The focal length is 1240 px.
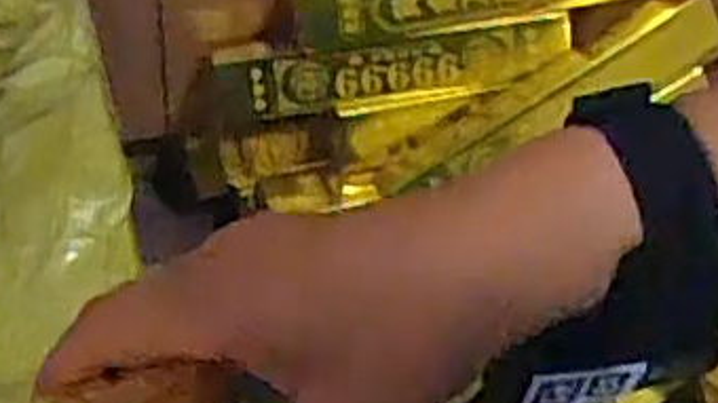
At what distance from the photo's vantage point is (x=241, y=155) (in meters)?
0.85

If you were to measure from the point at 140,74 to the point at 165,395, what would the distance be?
559mm

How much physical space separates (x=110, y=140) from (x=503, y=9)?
11.01 inches

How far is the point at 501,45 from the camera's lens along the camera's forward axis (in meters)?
0.84

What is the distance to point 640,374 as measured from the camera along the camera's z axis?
387 mm

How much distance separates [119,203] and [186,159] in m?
0.15

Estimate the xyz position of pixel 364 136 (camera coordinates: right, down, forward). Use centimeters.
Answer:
(0.3, -4.5, 84.5)

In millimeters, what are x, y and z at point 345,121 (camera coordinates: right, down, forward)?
(-10, -54, 835)

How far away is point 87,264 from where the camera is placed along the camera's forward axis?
71.6 centimetres

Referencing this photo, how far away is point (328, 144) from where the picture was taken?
0.85m

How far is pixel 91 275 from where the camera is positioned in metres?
0.72

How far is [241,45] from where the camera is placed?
2.705 feet

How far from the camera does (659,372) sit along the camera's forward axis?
38.8 cm

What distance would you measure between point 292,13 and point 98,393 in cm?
48.4

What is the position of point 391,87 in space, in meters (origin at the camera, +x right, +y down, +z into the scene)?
(0.021, -0.076, 0.828)

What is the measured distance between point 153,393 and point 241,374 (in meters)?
0.03

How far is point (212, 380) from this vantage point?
333 millimetres
